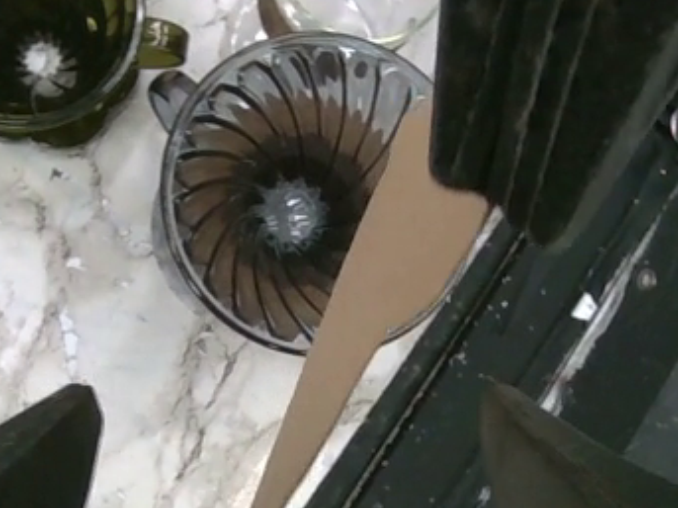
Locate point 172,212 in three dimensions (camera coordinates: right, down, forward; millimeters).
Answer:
(-54, -13, 253)

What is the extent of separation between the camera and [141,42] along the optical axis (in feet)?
1.135

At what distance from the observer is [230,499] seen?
0.412m

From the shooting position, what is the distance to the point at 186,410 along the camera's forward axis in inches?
16.12

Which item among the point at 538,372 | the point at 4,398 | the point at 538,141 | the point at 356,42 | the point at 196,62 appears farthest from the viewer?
the point at 538,372

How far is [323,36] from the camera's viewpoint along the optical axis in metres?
0.267

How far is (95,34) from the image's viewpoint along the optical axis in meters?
0.374

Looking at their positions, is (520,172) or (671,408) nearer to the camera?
(520,172)

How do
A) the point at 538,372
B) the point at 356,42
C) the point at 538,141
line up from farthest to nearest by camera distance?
the point at 538,372 → the point at 356,42 → the point at 538,141

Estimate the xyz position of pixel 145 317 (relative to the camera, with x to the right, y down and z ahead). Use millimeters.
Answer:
(-102, 34, 407)

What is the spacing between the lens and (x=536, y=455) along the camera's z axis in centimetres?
11.0

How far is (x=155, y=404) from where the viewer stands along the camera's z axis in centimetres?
40.6

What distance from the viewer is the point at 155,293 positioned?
16.10 inches

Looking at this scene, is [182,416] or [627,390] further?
[627,390]

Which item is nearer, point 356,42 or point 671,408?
point 356,42

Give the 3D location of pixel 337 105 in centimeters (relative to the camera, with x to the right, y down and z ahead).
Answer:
(-0.1, -5.5, 29.6)

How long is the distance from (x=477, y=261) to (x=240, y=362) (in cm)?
14.9

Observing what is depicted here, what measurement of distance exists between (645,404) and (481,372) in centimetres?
10.9

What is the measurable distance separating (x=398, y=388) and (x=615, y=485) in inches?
13.74

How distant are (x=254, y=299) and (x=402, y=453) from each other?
20.2cm

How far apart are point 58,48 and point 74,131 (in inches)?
1.74

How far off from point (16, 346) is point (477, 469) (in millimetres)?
263

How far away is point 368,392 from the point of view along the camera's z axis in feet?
1.422
